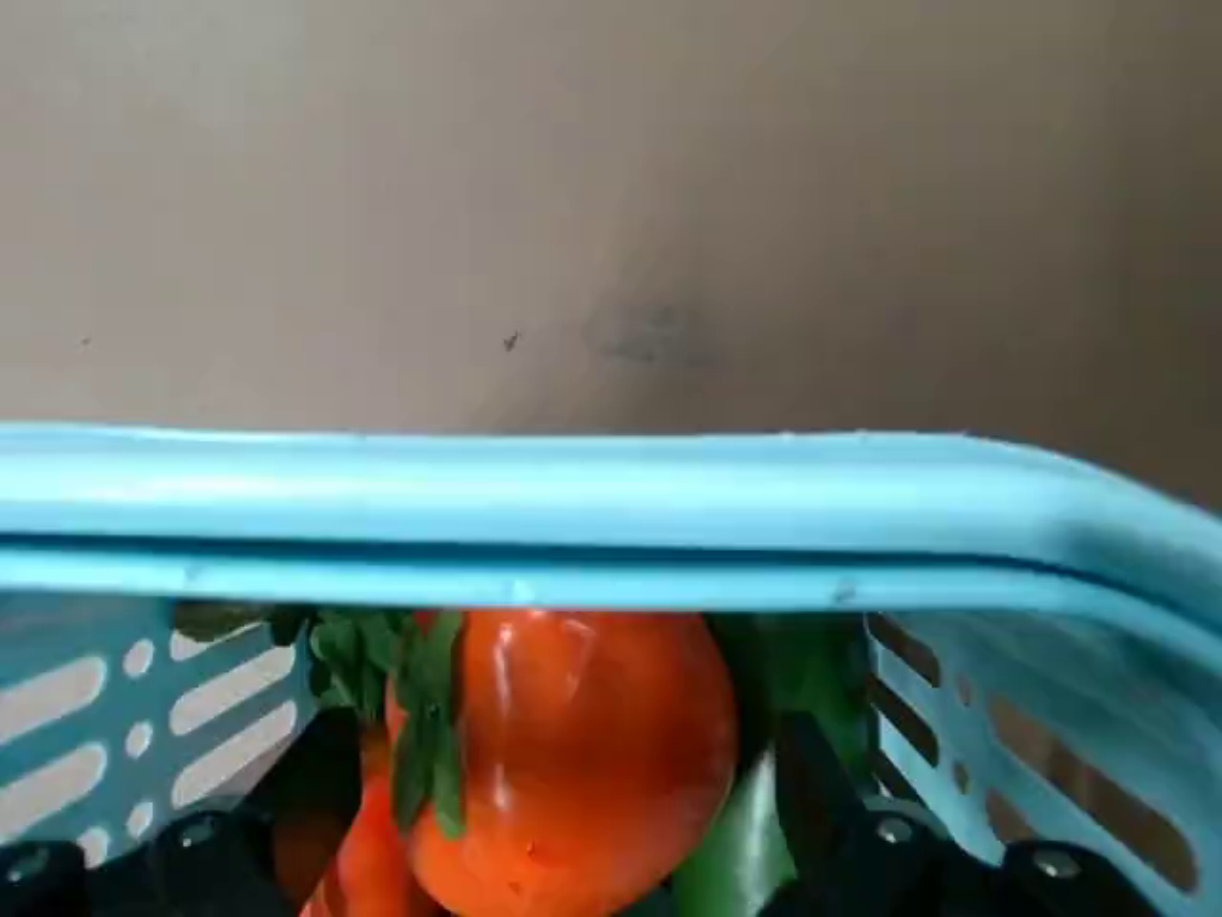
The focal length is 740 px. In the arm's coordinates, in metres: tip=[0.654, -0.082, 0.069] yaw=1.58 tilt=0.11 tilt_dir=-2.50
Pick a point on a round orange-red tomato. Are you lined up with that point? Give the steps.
Round orange-red tomato: pixel (566, 749)
Spot straight below the gripper: (573, 720)
Gap right in the picture ≈ 0.000 m
Gap up in the picture ≈ 0.001 m
Picture right, in the arm's axes = (cos(yaw), sin(yaw)) = (cos(1.58), sin(1.58)) = (-0.009, 1.000)
Picture up, in the arm's axes = (-sin(yaw), cos(yaw)) = (-1.000, -0.009)
Move = gap right × picture right + gap up × picture up = 0.000 × (-0.009, 1.000) + 0.001 × (-1.000, -0.009) = (-0.001, 0.000) m
Target = tip + move = (0.654, -0.082) + (-0.001, 0.000) = (0.653, -0.082) m
Length of the move = √((-0.001)² + 0.000²) = 0.001 m
Lined up (within 0.02 m)? 0.001 < 0.02, so yes
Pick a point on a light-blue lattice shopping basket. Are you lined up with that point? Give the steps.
Light-blue lattice shopping basket: pixel (573, 514)
Spot straight below the gripper: (573, 720)
Gap right in the picture ≈ 0.010 m
Gap up in the picture ≈ 0.053 m
Picture right, in the arm's axes = (cos(yaw), sin(yaw)) = (cos(1.58), sin(1.58)) = (-0.009, 1.000)
Picture up, in the arm's axes = (-sin(yaw), cos(yaw)) = (-1.000, -0.009)
Move = gap right × picture right + gap up × picture up = 0.010 × (-0.009, 1.000) + 0.053 × (-1.000, -0.009) = (-0.053, 0.010) m
Target = tip + move = (0.654, -0.082) + (-0.053, 0.010) = (0.601, -0.072) m
Length of the move = √((-0.053)² + 0.010²) = 0.054 m
Lined up (within 0.02 m)? 0.054 ≥ 0.02, so no
